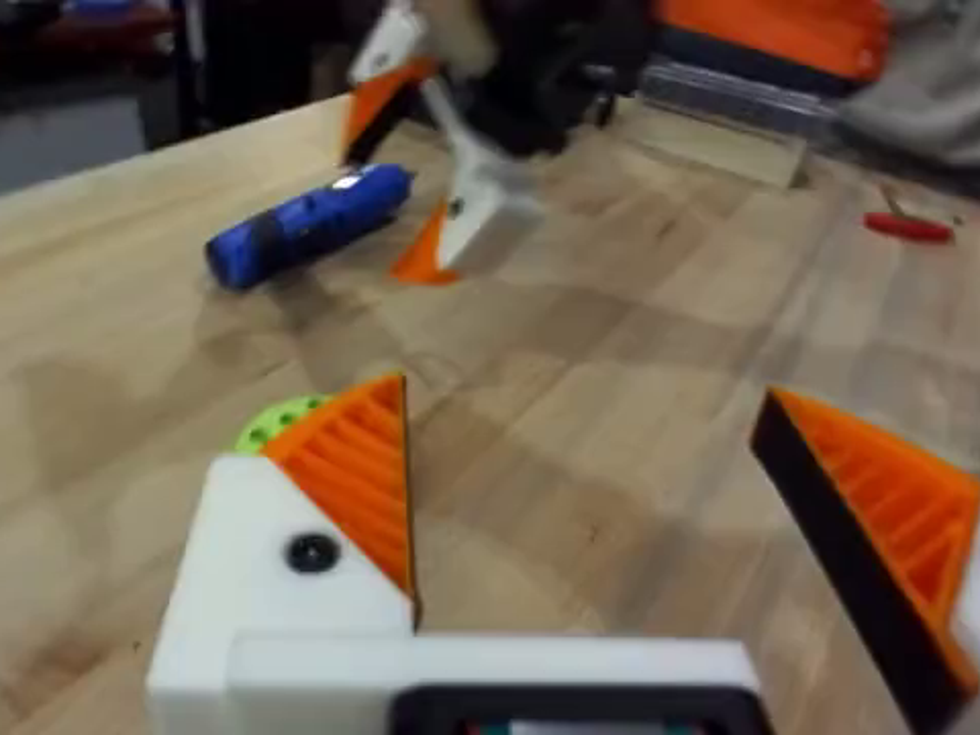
Q: Grasp planning: width of the screwdriver at pixel [307, 221] in m? Use a full sentence.
A: Measured across, the screwdriver at pixel [307, 221] comes to 0.05 metres.
Q: depth from camera for the screwdriver at pixel [307, 221]
Use m. Use a full sentence.
A: The range from the camera to the screwdriver at pixel [307, 221] is 0.54 metres.
